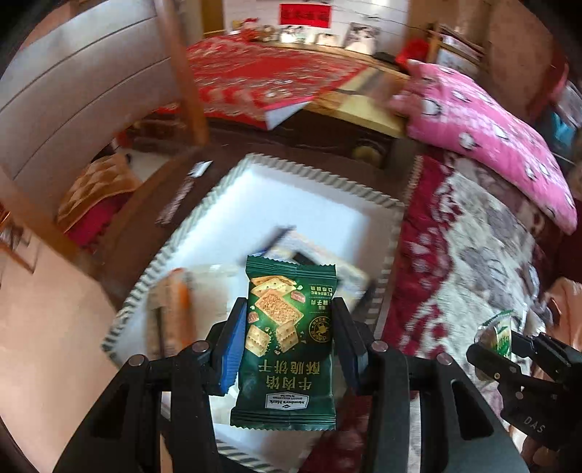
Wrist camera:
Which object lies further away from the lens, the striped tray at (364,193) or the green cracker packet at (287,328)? striped tray
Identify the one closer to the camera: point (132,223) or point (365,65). point (132,223)
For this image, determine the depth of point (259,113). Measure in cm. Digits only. 53.5
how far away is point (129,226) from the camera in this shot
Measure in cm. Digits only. 28.4
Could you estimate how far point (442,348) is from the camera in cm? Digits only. 20.7
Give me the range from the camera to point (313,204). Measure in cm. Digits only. 29.9
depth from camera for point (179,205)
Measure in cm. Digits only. 30.1
